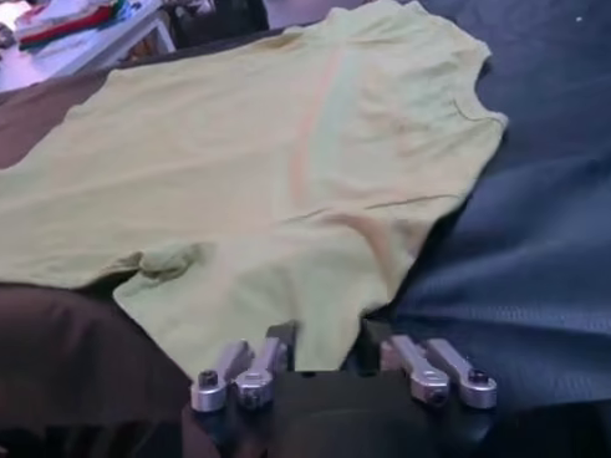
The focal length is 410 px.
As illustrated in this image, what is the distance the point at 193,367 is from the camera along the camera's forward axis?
25.2cm

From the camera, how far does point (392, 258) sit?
252mm

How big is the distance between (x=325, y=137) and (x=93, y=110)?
35.1cm

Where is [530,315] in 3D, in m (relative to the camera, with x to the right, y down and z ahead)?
(0.116, 0.044, 0.207)

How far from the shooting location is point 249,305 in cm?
26.2

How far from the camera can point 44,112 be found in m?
0.590

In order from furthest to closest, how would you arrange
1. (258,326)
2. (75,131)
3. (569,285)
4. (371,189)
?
(75,131) > (371,189) > (258,326) > (569,285)

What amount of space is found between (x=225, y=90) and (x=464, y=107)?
268 millimetres

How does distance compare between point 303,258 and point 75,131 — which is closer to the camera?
point 303,258

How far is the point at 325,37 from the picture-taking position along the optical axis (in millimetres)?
499

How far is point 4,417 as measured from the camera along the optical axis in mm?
252

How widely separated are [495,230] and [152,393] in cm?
22.8

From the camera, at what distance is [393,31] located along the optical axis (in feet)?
1.532

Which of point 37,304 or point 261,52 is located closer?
point 37,304

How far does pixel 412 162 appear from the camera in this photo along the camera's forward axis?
0.308m

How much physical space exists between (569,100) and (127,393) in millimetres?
376

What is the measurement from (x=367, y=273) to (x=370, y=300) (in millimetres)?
19

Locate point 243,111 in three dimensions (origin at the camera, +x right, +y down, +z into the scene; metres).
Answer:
(-0.065, -0.122, 0.430)

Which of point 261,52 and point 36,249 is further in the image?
point 261,52

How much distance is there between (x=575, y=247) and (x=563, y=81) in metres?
0.180

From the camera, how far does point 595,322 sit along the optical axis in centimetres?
19.6

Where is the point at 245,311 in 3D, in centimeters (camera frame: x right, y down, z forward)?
(-3.8, 5.3, 26.1)

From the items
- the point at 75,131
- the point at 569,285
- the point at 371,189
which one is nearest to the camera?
the point at 569,285
